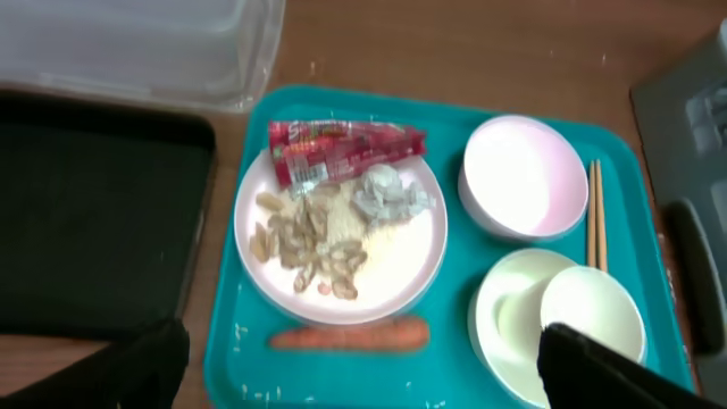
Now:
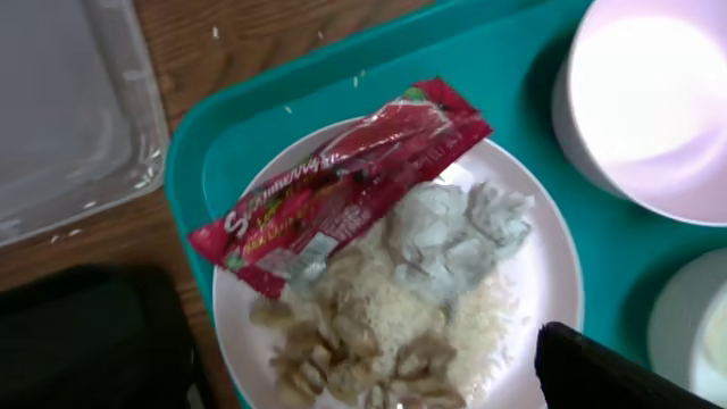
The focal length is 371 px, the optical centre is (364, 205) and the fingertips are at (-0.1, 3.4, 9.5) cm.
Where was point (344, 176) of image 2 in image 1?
[354, 136]
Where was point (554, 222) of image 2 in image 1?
[442, 212]
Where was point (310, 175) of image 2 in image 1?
[339, 126]
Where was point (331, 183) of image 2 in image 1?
[346, 136]
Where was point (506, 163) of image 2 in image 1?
[428, 176]
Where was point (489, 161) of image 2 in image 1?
[420, 175]
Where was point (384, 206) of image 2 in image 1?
[361, 170]
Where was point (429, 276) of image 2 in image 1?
[375, 198]
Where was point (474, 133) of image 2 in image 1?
[418, 150]
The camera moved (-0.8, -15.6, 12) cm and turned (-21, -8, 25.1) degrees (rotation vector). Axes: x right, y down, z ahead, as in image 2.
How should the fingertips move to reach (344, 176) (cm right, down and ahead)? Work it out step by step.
In image 1: (354, 136)
Lens distortion: small
With the camera's turn undone = (354, 136) rotated by (21, 8, -25.1) degrees = (342, -17)
Shift in y = -17 - 176 = -193 px
Pixels from centre = -17 - 205 = -222 px
Depth = (focal length · move down - pixels from centre · move ahead) / shift = (371 · (-15.6) - (-222) · 12) / (-193) = (-5787.6 - (-2664)) / (-193) = -3123.6 / (-193) = 16.2 cm
Right of the camera = (x - centre x) · depth / focal length = (344 - 364) · 16.2 / 371 = -0.9 cm
Down from the camera = (y - centre y) · depth / focal length = (176 - 205) · 16.2 / 371 = -1.3 cm
From the fingertips = (right, down, depth) - fingertips = (-0.9, -1.3, 16.2) - (-0.1, 3.4, 9.5) = (-0.8, -4.7, 6.7) cm
If I closed now, would that point be between the fingertips? no
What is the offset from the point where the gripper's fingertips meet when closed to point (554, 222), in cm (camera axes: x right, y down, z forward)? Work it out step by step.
In image 1: (442, 212)
Lens distortion: small
With the camera's turn undone = (442, 212) rotated by (21, 8, -25.1) degrees = (469, 20)
Shift in y = 20 - 222 = -202 px
Pixels from centre = 20 - 205 = -185 px
Depth = (focal length · move down - pixels from centre · move ahead) / shift = (371 · (-15.6) - (-185) · 12) / (-202) = (-5787.6 - (-2220)) / (-202) = -3567.6 / (-202) = 17.7 cm
Right of the camera = (x - centre x) · depth / focal length = (554 - 364) · 17.7 / 371 = 9.1 cm
Down from the camera = (y - centre y) · depth / focal length = (222 - 205) · 17.7 / 371 = 0.8 cm
From the fingertips = (right, down, depth) - fingertips = (9.1, 0.8, 17.7) - (-0.1, 3.4, 9.5) = (9.2, -2.6, 8.2) cm
If I closed now, would that point be between the fingertips? no
